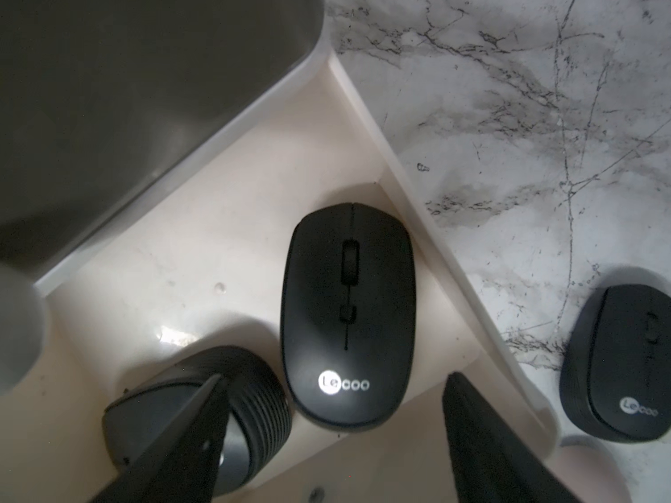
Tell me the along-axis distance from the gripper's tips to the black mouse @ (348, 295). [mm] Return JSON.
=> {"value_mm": 36}
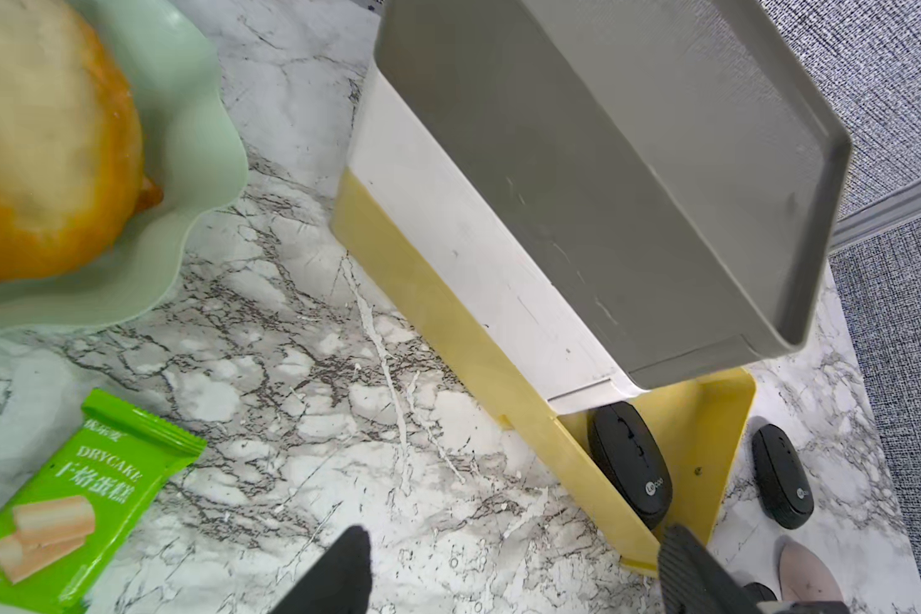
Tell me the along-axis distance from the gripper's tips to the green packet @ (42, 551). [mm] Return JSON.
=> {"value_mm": 51}
